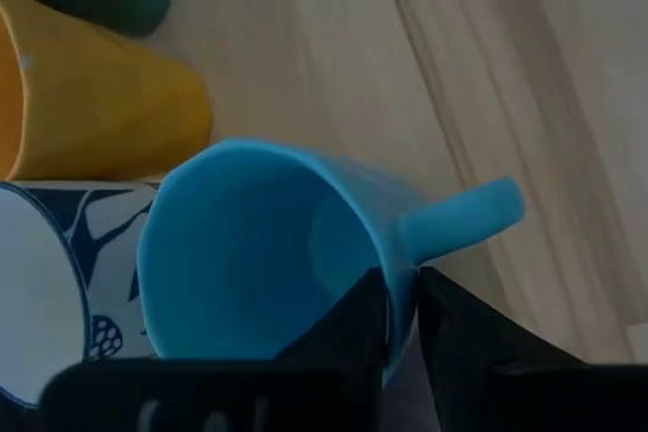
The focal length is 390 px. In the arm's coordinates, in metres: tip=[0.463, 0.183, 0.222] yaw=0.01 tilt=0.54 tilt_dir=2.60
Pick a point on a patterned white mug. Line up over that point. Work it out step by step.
Patterned white mug: at (40, 294)
Where the gripper would land: (514, 224)
Offset right in the picture: about -0.122 m
Offset up in the picture: about -0.009 m
Picture right, in the arm's axes = (cos(yaw), sin(yaw)) = (cos(0.01), sin(0.01)) = (1.000, 0.010)
Picture up, in the arm's axes = (-sin(yaw), cos(yaw)) = (-0.010, 1.000)
Move = offset right * picture right + offset up * picture up = -0.122 * (1.000, 0.010) + (-0.009) * (-0.010, 1.000) = (-0.122, -0.010) m
Goal = tip + move = (0.463, 0.183) + (-0.122, -0.010) = (0.341, 0.173) m
Distance to move = sqrt((-0.122)^2 + (-0.010)^2) = 0.122 m
Lined up before moving (within 0.02 m)? 0.122 >= 0.02, so no
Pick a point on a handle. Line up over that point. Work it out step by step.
Handle: at (467, 216)
Where the gripper would land: (514, 224)
Offset right in the picture: about 0.015 m (measured in the arm's xy plane; from this camera angle, the point appears left of the landing spot)
Offset up in the picture: about 0.021 m
Picture right, in the arm's axes = (cos(yaw), sin(yaw)) = (cos(0.01), sin(0.01)) = (1.000, 0.010)
Picture up, in the arm's axes = (-sin(yaw), cos(yaw)) = (-0.010, 1.000)
Move = offset right * picture right + offset up * picture up = 0.015 * (1.000, 0.010) + 0.021 * (-0.010, 1.000) = (0.015, 0.021) m
Goal = tip + move = (0.463, 0.183) + (0.015, 0.021) = (0.478, 0.204) m
Distance to move = sqrt(0.015^2 + 0.021^2) = 0.026 m
Lined up before moving (within 0.02 m)? 0.026 >= 0.02, so no
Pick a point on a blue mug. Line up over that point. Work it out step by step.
Blue mug: at (262, 251)
Where the gripper would land: (514, 224)
Offset right in the picture: about -0.078 m
Offset up in the picture: about 0.001 m
Picture right, in the arm's axes = (cos(yaw), sin(yaw)) = (cos(0.01), sin(0.01)) = (1.000, 0.010)
Picture up, in the arm's axes = (-sin(yaw), cos(yaw)) = (-0.010, 1.000)
Move = offset right * picture right + offset up * picture up = -0.078 * (1.000, 0.010) + 0.001 * (-0.010, 1.000) = (-0.078, 0.000) m
Goal = tip + move = (0.463, 0.183) + (-0.078, 0.000) = (0.385, 0.183) m
Distance to move = sqrt((-0.078)^2 + 0.000^2) = 0.078 m
Lined up before moving (within 0.02 m)? 0.078 >= 0.02, so no
